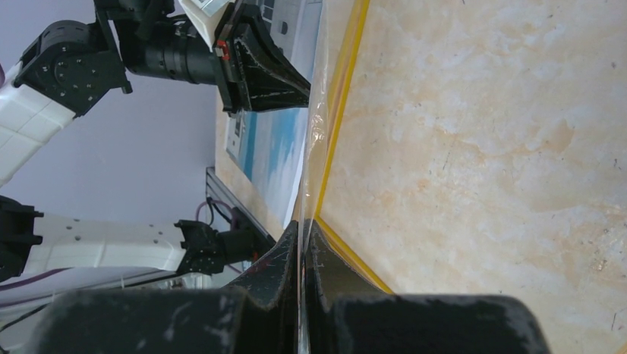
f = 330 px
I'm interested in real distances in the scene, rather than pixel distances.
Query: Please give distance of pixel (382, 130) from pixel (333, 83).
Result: about 9.2 cm
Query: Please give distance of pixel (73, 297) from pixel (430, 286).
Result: about 31.4 cm
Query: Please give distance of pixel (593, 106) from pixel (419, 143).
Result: about 12.7 cm
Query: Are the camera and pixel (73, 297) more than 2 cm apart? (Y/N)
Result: Y
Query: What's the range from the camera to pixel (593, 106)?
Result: about 19.1 cm
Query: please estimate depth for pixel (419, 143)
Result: about 29.7 cm
